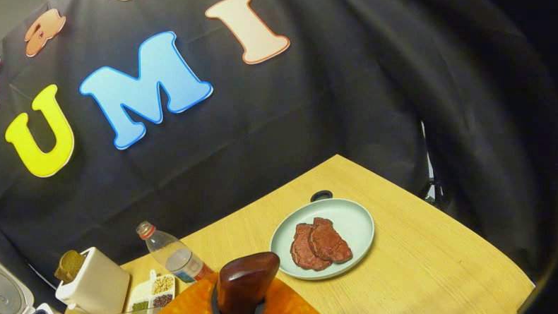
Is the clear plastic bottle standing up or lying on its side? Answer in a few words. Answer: Standing up
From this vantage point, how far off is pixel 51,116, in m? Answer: 0.447 m
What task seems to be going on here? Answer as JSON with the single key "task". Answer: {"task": "preparing or serving food"}
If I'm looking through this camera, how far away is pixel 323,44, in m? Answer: 0.637 m
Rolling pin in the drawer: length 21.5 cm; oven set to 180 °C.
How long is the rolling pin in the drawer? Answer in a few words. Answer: 21.5 cm
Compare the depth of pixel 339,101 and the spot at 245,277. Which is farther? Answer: pixel 339,101
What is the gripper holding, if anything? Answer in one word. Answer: Nothing
